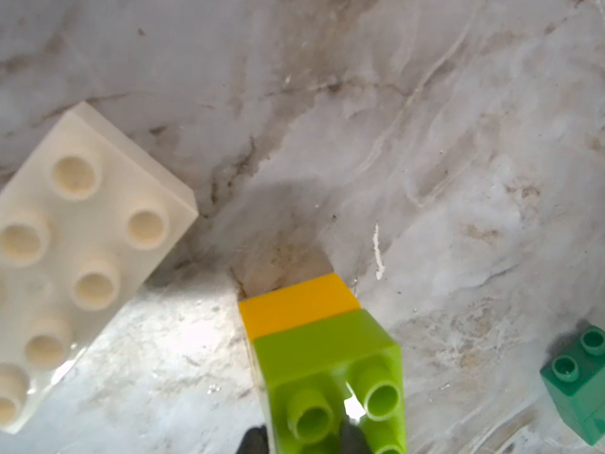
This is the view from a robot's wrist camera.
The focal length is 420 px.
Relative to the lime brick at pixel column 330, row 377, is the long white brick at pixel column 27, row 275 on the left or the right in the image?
Left

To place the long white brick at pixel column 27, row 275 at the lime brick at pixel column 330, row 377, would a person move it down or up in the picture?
Down

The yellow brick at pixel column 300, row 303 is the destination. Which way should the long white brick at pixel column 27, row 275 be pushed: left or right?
Right

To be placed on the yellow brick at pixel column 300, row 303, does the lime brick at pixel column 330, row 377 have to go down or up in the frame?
Up

